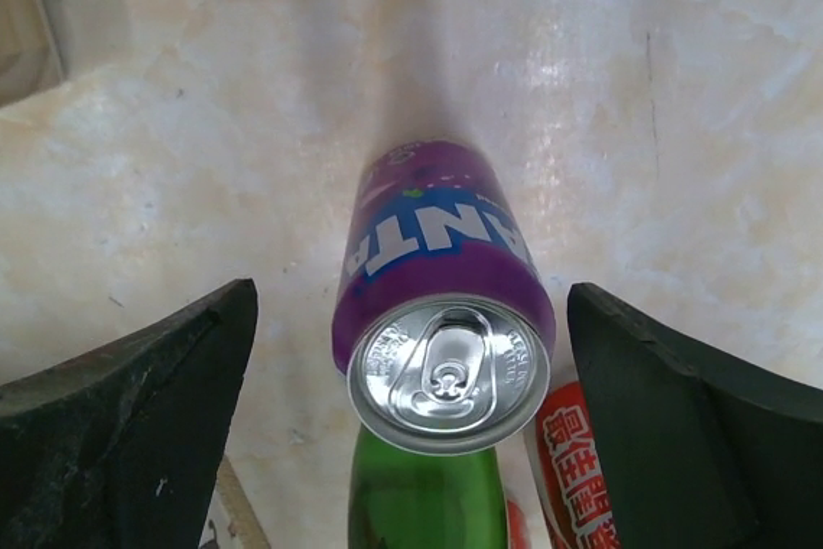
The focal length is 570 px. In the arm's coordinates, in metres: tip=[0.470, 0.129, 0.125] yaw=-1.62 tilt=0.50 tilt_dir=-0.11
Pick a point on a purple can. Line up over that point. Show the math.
Purple can: pixel (445, 324)
Where the gripper would land: (413, 284)
Offset right in the image ≈ 0.008 m
Offset up in the image ≈ -0.009 m
Image right, in the arm's axes = (cos(yaw), sin(yaw)) = (cos(-1.62), sin(-1.62)) = (-0.049, -0.999)
Image up, in the arm's axes = (-sin(yaw), cos(yaw)) = (0.999, -0.049)
Move = offset right × image right + offset up × image up = 0.008 × (-0.049, -0.999) + (-0.009) × (0.999, -0.049) = (-0.009, -0.008) m
Target = tip + move = (0.470, 0.129) + (-0.009, -0.008) = (0.461, 0.121) m
Distance to move = √((-0.009)² + (-0.008)²) = 0.012 m
Lined up before the move (within 0.02 m)? 0.012 < 0.02, so yes
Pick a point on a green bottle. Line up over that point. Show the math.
Green bottle: pixel (413, 502)
Where the gripper would land: (413, 284)
Offset right in the image ≈ 0.000 m
Offset up in the image ≈ -0.110 m
Image right, in the arm's axes = (cos(yaw), sin(yaw)) = (cos(-1.62), sin(-1.62)) = (-0.049, -0.999)
Image up, in the arm's axes = (-sin(yaw), cos(yaw)) = (0.999, -0.049)
Move = offset right × image right + offset up × image up = 0.000 × (-0.049, -0.999) + (-0.110) × (0.999, -0.049) = (-0.110, 0.005) m
Target = tip + move = (0.470, 0.129) + (-0.110, 0.005) = (0.360, 0.134) m
Distance to move = √((-0.110)² + 0.005²) = 0.110 m
Lined up before the move (within 0.02 m)? 0.110 ≥ 0.02, so no
